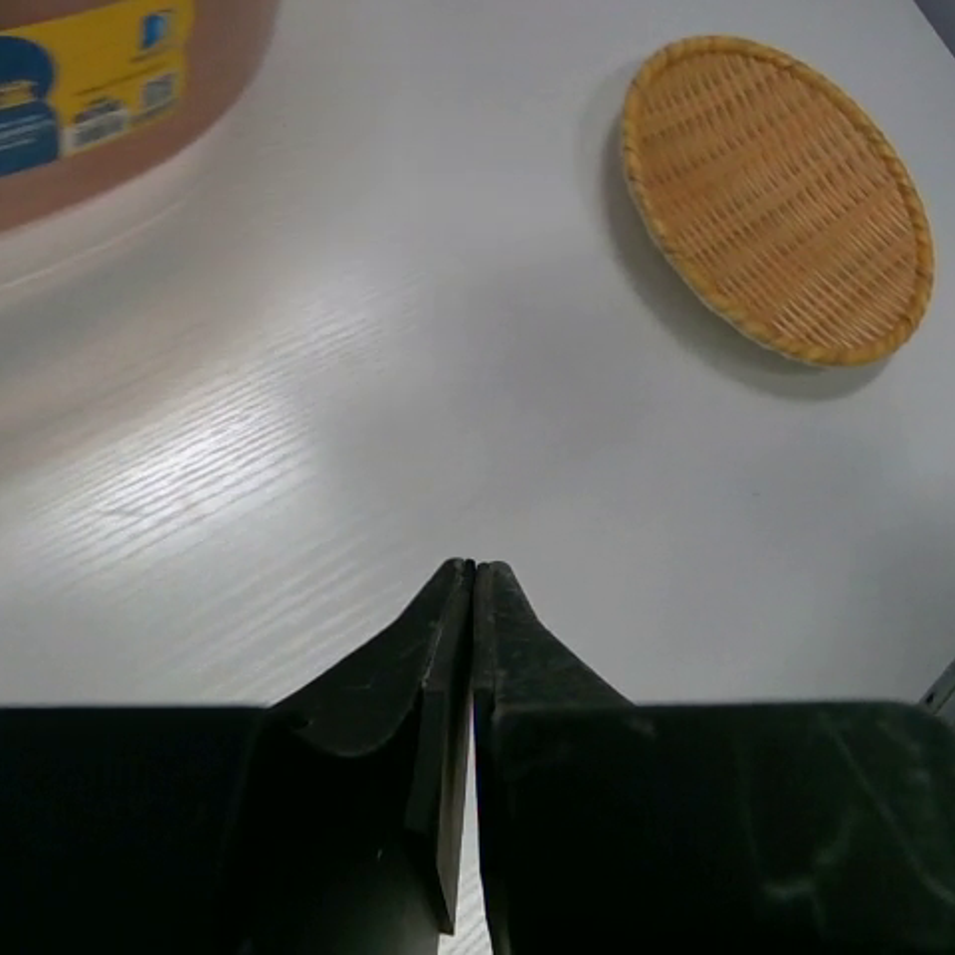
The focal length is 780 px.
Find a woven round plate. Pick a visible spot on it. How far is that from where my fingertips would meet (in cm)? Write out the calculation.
Where the fingertips would meet: at (472, 573), depth ≈ 14.9 cm
Woven round plate: at (772, 193), depth ≈ 38.1 cm
Ahead = object depth - fingertip depth = 38.1 - 14.9 = 23.2 cm
Right of the fingertips ≈ 13.9 cm
Down from the fingertips ≈ -16.1 cm
Total distance = √(ahead² + right² + down²) = √(23.2² + 13.9² + (-16.1)²) = 31.5 cm
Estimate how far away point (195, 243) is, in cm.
27.0
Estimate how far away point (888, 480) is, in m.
0.36
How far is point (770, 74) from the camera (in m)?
0.39
